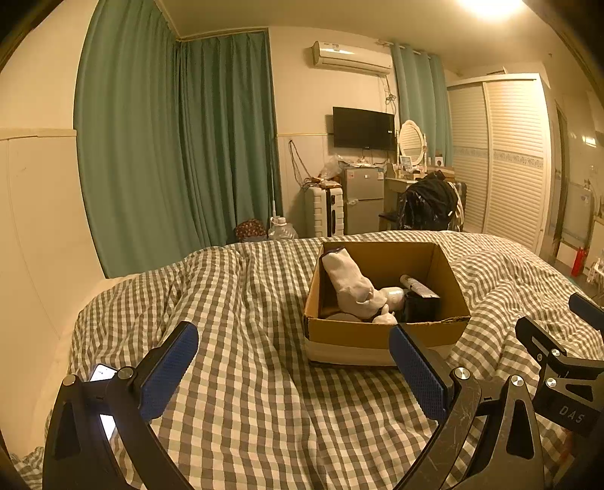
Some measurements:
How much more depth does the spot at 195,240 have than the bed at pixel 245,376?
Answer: 192.7 centimetres
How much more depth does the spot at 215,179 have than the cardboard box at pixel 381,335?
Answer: 188.7 centimetres
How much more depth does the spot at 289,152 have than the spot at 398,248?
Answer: 176.5 centimetres
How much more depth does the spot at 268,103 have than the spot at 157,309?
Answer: 154.7 centimetres
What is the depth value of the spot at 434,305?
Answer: 30.8 centimetres
